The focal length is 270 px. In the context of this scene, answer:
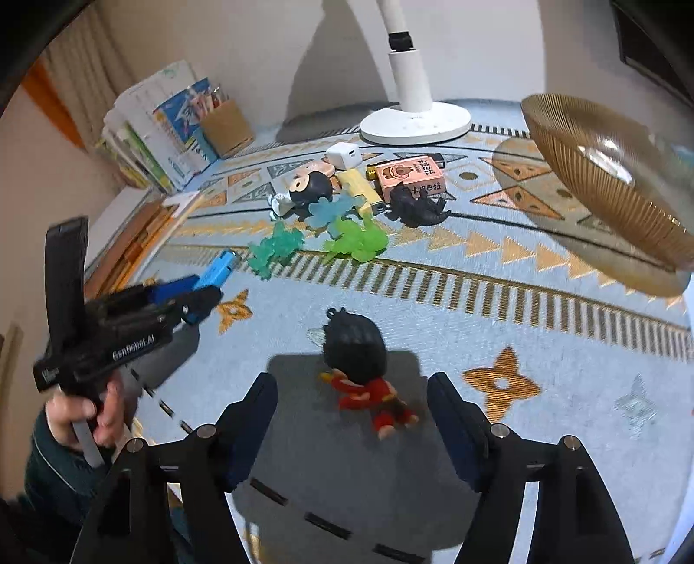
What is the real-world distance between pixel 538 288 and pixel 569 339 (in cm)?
4.0

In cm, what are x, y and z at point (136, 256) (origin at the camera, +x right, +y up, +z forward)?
(-33.9, 8.1, 31.9)

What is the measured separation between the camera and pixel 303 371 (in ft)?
0.527

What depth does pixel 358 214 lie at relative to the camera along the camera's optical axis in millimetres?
223

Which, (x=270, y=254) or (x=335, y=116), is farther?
(x=335, y=116)

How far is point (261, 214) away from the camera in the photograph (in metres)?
0.279

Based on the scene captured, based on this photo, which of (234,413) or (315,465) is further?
(315,465)

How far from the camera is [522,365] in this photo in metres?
0.122

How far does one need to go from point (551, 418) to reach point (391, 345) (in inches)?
4.05

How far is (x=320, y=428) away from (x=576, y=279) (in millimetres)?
193

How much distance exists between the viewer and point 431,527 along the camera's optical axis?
0.303 feet

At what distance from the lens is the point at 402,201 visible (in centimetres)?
19.2

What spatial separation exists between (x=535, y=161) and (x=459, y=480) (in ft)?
1.002

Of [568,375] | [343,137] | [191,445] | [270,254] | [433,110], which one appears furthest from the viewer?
[343,137]

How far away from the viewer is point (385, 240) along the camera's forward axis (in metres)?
0.187

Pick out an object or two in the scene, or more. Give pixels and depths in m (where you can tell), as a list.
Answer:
- yellow lighter (360,189): 0.228 m
- ribbed amber glass bowl (607,174)
- black toy (417,208): 0.188 m

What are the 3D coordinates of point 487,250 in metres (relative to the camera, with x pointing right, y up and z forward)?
(0.097, 0.040, 0.168)

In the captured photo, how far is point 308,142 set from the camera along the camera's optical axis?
0.371 meters
